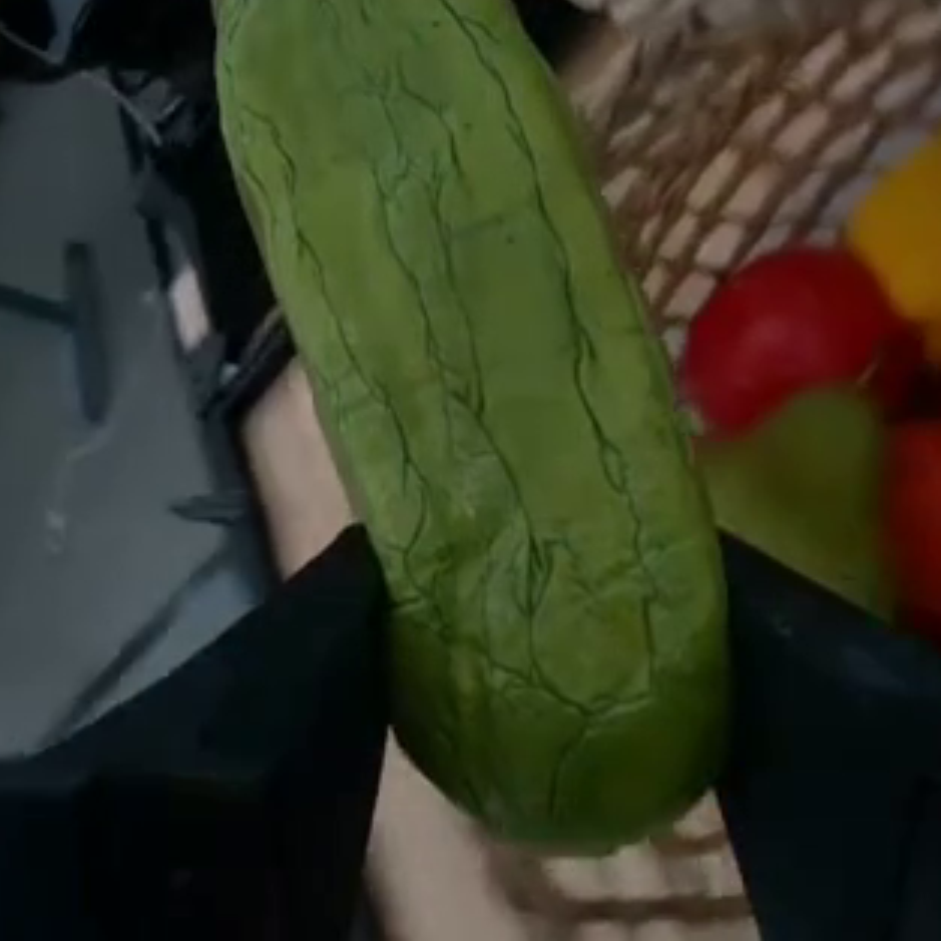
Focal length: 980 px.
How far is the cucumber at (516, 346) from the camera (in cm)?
9.3
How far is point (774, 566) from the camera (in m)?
0.09
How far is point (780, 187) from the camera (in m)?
0.35
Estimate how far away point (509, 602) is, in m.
0.09
